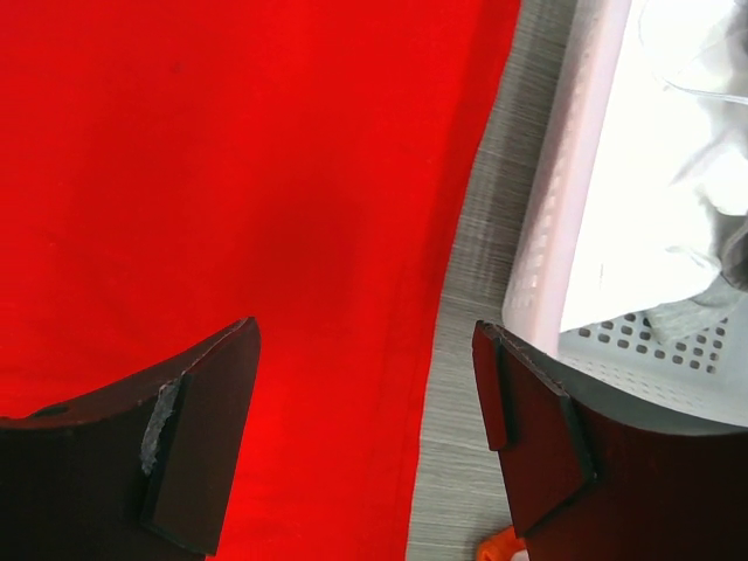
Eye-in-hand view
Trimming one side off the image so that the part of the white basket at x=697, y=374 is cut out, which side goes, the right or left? right
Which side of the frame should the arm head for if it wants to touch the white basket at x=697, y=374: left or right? right
